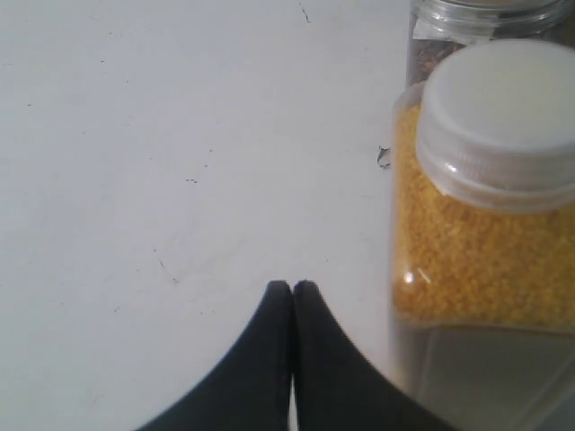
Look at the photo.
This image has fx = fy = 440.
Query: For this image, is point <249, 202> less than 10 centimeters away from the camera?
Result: Nope
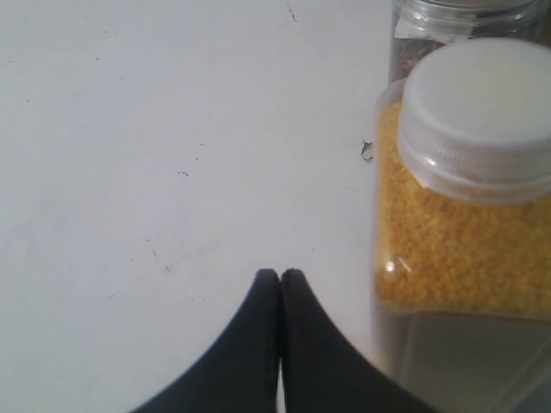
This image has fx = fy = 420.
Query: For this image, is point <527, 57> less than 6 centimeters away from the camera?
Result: Nope
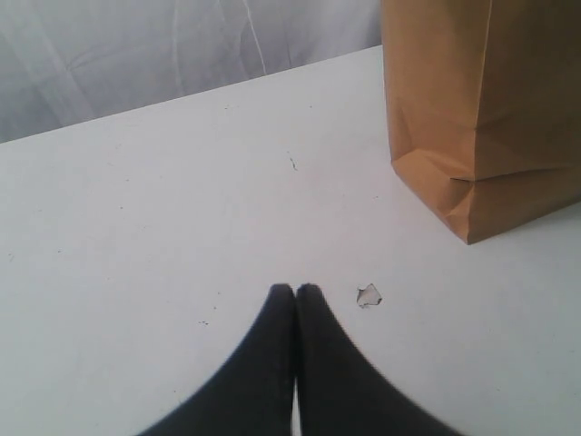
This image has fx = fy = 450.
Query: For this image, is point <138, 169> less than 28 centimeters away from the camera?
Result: Nope
